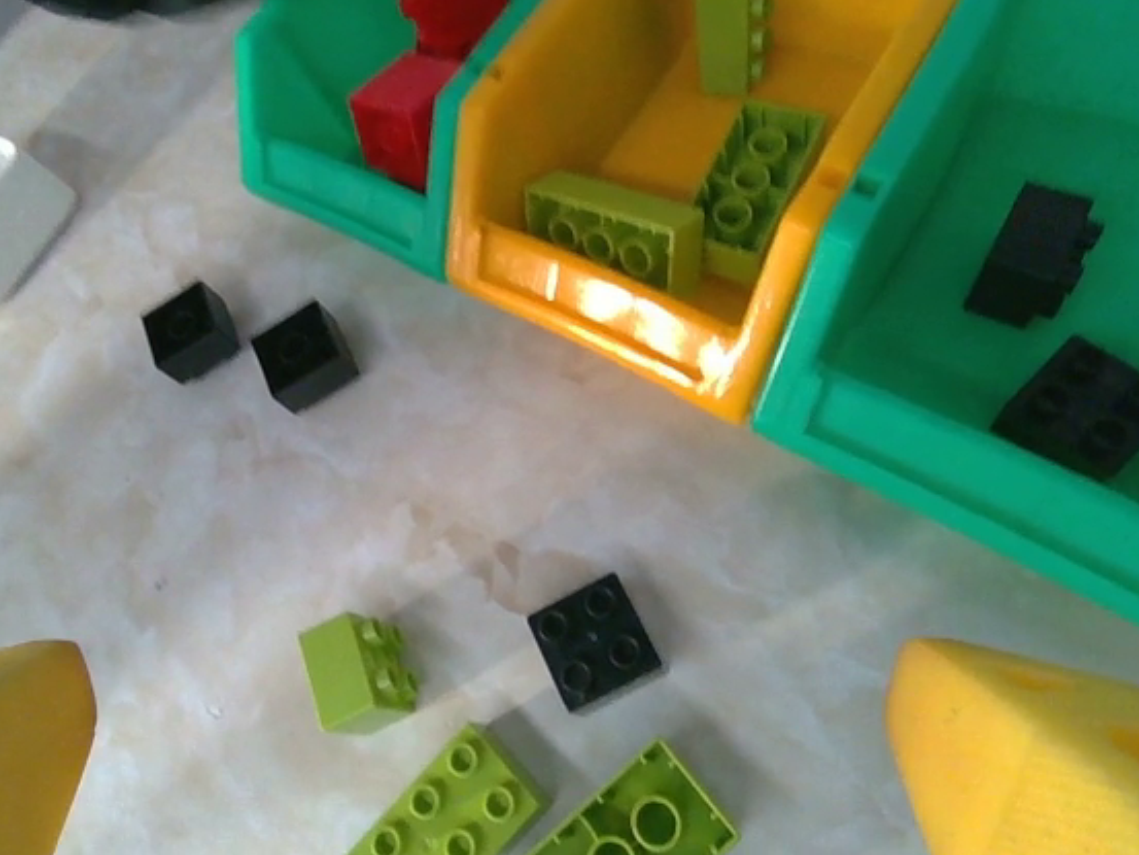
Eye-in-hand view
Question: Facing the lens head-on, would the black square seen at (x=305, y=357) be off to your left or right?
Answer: right

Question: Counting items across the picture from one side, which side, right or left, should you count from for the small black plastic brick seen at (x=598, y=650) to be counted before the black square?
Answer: right

